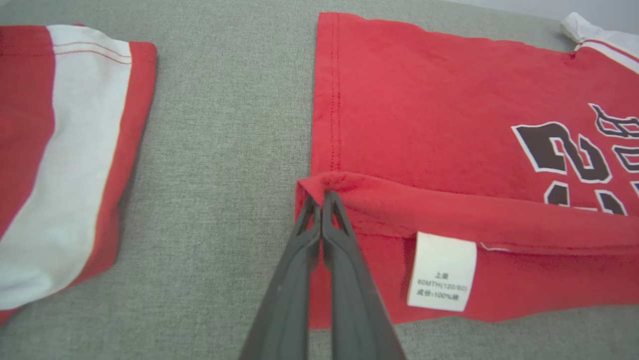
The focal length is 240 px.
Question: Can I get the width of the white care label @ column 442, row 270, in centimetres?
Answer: 2.5 cm.

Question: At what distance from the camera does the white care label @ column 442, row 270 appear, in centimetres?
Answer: 9.9 cm.

